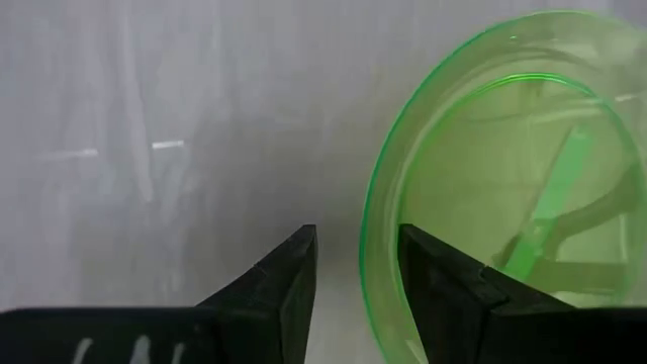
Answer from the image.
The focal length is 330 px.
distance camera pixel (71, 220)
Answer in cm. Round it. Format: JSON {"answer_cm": 9}
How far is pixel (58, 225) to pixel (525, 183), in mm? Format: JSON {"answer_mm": 159}
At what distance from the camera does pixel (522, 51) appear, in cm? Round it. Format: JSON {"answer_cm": 12}
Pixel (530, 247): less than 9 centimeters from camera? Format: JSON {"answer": false}
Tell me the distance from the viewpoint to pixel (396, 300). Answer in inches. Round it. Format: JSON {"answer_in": 5}
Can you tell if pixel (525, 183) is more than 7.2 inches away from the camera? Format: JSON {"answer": false}
